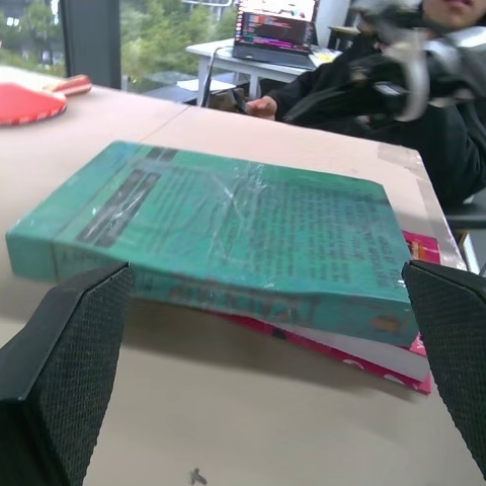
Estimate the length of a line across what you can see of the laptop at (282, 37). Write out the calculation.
Real size ≈ 24.7 cm
Edge pixels: (236, 31), (311, 42)
Size in pixels = sqrt((311 - 236)^2 + (42 - 31)^2) = 76 px
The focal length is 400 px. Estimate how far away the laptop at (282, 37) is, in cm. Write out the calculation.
Depth = focal length * real size / size in pixels = 400 * 24.7 / 76 = 130.0 cm
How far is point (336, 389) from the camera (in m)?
0.221
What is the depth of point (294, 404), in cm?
21.0
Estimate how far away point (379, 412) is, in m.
0.212
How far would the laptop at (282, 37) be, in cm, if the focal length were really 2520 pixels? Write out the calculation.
Depth = focal length * real size / size in pixels = 2520 * 24.7 / 76 = 819.0 cm
